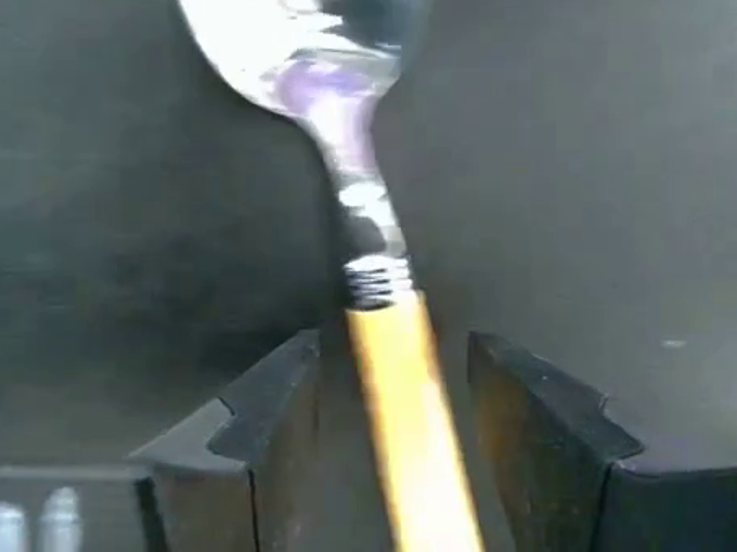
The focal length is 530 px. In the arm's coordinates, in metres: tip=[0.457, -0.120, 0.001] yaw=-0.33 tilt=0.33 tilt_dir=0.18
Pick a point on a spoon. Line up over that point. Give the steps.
Spoon: pixel (318, 65)
Going straight down, the gripper lands at: (400, 355)
Error right in the image: about -0.015 m
Error up in the image: about 0.057 m
Image right, in the arm's axes = (cos(yaw), sin(yaw)) = (cos(-0.33), sin(-0.33)) = (0.946, -0.324)
Image up, in the arm's axes = (-sin(yaw), cos(yaw)) = (0.324, 0.946)
Move = error right * image right + error up * image up = -0.015 * (0.946, -0.324) + 0.057 * (0.324, 0.946) = (0.004, 0.059) m
New position = tip + move = (0.457, -0.120) + (0.004, 0.059) = (0.461, -0.061) m
Distance to move = sqrt(0.004^2 + 0.059^2) = 0.059 m
Lined up already (within 0.02 m)? 0.059 >= 0.02, so no
